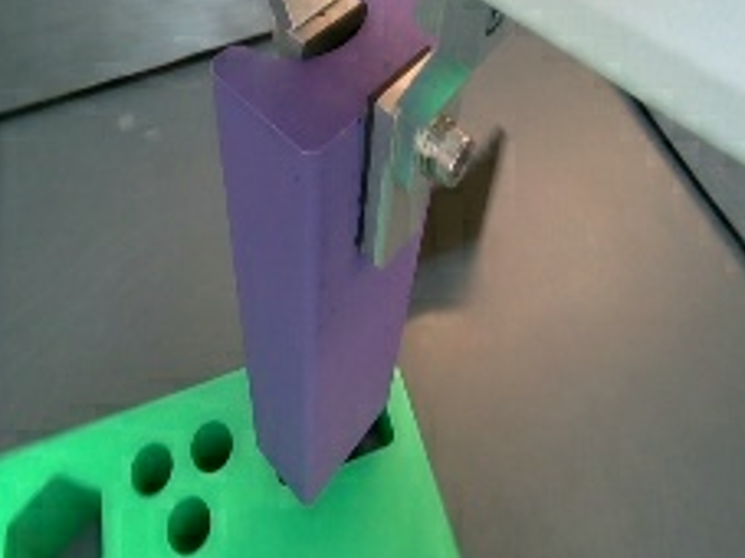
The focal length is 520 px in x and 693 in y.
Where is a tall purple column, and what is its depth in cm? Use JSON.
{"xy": [319, 323], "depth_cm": 15.6}
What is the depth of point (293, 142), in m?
0.116
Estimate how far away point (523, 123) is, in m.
0.427
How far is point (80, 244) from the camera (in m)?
0.395
